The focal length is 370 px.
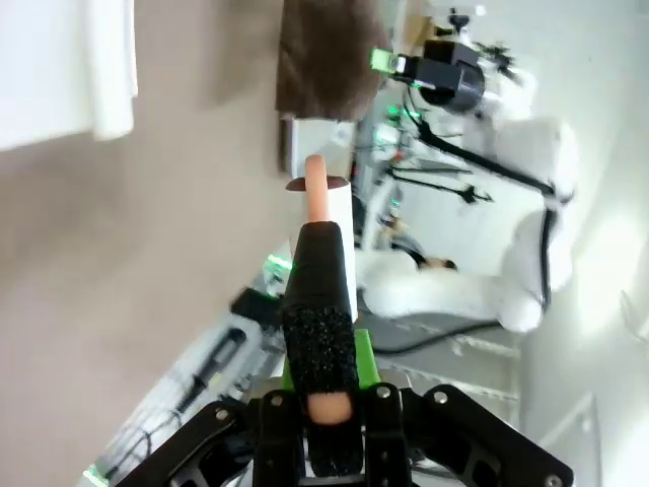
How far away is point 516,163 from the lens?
1.465 feet

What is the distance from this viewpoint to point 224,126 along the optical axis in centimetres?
41.7

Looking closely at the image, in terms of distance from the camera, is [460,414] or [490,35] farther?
[490,35]

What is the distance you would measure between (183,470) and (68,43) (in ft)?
0.724

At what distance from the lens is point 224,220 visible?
19.16 inches

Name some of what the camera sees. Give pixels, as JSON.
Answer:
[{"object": "lint roller", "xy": [332, 208]}]

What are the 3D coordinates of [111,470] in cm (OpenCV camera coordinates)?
(-41.2, 38.8, 51.9)

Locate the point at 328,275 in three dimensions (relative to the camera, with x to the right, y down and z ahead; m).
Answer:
(-0.001, 0.004, 0.109)

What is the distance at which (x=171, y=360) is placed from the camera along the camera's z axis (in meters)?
0.448

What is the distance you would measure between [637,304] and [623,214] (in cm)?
90.5

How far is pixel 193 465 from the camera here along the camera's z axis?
0.082m

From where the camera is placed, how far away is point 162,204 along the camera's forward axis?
1.173 feet

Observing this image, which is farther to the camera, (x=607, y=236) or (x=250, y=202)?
(x=607, y=236)

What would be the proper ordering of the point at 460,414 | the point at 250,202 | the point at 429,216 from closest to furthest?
the point at 460,414 → the point at 250,202 → the point at 429,216

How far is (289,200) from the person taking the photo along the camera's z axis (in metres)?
0.686

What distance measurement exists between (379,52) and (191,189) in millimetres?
256

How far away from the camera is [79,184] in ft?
0.809

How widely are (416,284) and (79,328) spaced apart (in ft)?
2.509
